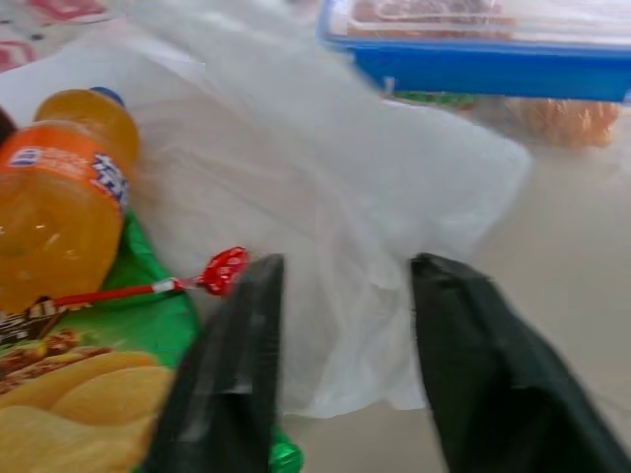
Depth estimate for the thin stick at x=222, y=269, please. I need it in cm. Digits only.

16.0

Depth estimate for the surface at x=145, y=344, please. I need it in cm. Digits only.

14.0

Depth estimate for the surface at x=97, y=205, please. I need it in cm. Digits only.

16.4

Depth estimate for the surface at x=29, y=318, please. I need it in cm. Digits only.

15.1

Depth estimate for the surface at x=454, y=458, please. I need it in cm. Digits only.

7.1

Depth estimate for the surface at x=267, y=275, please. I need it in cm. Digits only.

8.3

